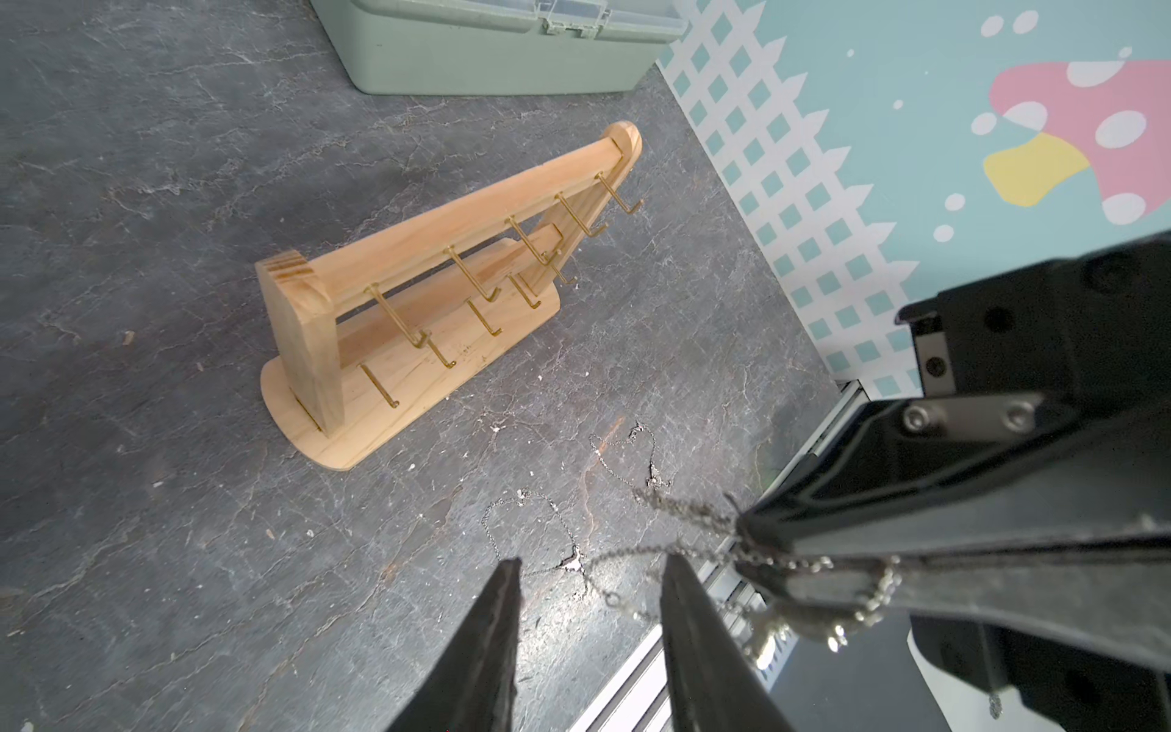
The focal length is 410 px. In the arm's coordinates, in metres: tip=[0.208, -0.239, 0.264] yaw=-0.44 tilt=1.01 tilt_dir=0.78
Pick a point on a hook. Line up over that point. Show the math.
Hook: pixel (599, 176)
Going straight down, the gripper lands at: (424, 573)
Gap right in the image: about 0.045 m
Gap up in the image: about 0.216 m
Image right, in the arm's axes = (cos(yaw), sin(yaw)) = (cos(-0.44), sin(-0.44)) = (0.905, -0.426)
Image up, in the arm's axes = (-sin(yaw), cos(yaw)) = (0.426, 0.905)
Move = gap right * image right + gap up * image up = 0.045 * (0.905, -0.426) + 0.216 * (0.426, 0.905) = (0.133, 0.176) m
Goal = tip + move = (0.208, -0.239) + (0.133, 0.176) = (0.341, -0.063) m
Distance to move = sqrt(0.133^2 + 0.176^2) = 0.221 m
Lined up to begin with (within 0.02 m)? 0.221 >= 0.02, so no
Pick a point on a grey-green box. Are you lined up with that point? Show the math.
Grey-green box: pixel (412, 47)
Going straight down, the gripper lands at: (424, 573)
Gap right in the image: about -0.087 m
Gap up in the image: about 0.393 m
Image right, in the arm's axes = (cos(yaw), sin(yaw)) = (cos(-0.44), sin(-0.44)) = (0.905, -0.426)
Image up, in the arm's axes = (-sin(yaw), cos(yaw)) = (0.426, 0.905)
Move = gap right * image right + gap up * image up = -0.087 * (0.905, -0.426) + 0.393 * (0.426, 0.905) = (0.089, 0.393) m
Goal = tip + move = (0.208, -0.239) + (0.089, 0.393) = (0.297, 0.154) m
Distance to move = sqrt(0.089^2 + 0.393^2) = 0.403 m
Lined up (within 0.02 m)? 0.403 >= 0.02, so no
